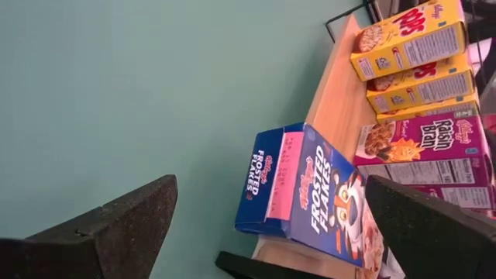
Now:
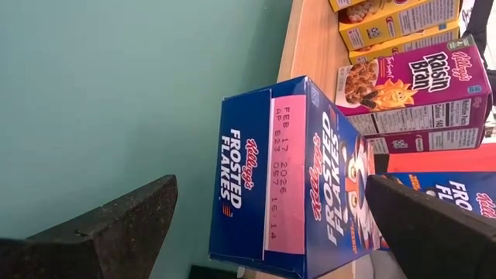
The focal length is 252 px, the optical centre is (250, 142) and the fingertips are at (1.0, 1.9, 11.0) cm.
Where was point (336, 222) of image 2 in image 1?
[321, 219]
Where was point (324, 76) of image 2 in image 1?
[345, 131]
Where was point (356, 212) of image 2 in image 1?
[345, 225]
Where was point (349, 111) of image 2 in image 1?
[366, 161]
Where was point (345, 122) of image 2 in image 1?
[340, 158]
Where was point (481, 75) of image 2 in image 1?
[479, 140]
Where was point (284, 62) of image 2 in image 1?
[309, 120]
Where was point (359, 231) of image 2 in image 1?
[346, 240]
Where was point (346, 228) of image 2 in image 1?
[332, 230]
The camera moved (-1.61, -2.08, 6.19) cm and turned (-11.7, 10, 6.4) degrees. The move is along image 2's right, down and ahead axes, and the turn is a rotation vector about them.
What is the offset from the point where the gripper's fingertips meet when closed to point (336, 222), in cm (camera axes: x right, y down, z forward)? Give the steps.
Same point in image 1: (321, 219)
Lens distortion: small
With the camera's turn undone = (321, 219) rotated by (11.7, -10, -6.4) degrees = (278, 158)
Disparity in y = 158 - 222 = -64 px
Pixels from centre = 158 - 142 = 16 px
Depth = (focal length * move down - pixels from centre * move ahead) / disparity = (252 * (-2.08) - 16 * 6.19) / (-64) = (-524.16 - 99.04) / (-64) = -623.2 / (-64) = 9.7 cm
Right of the camera = (x - centre x) * depth / focal length = (336 - 250) * 9.7 / 252 = 3.3 cm
Down from the camera = (y - centre y) * depth / focal length = (222 - 142) * 9.7 / 252 = 3.1 cm
Offset = (right, down, depth) - fingertips = (3.3, 3.1, 9.7) - (1.0, 1.9, 11.0) = (2.3, 1.2, -1.3) cm
Would closing now pinch that exact spot? maybe
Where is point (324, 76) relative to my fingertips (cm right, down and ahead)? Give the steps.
Same point in image 1: (345, 131)
Lens distortion: small
With the camera's turn undone = (345, 131) rotated by (11.7, -10, -6.4) degrees = (295, 72)
Disparity in x = 295 - 324 = -29 px
Pixels from centre = 295 - 250 = 45 px
Depth = (focal length * move right - pixels from centre * move ahead) / disparity = (252 * (-1.61) - 45 * 6.19) / (-29) = (-405.72 - 278.55) / (-29) = -684.27 / (-29) = 23.6 cm
Right of the camera = (x - centre x) * depth / focal length = (324 - 250) * 23.6 / 252 = 6.9 cm
Down from the camera = (y - centre y) * depth / focal length = (76 - 142) * 23.6 / 252 = -6.2 cm
Offset = (right, down, depth) - fingertips = (6.9, -6.2, 23.6) - (1.0, 1.9, 11.0) = (5.9, -8.1, 12.6) cm
Would closing now pinch that exact spot? no
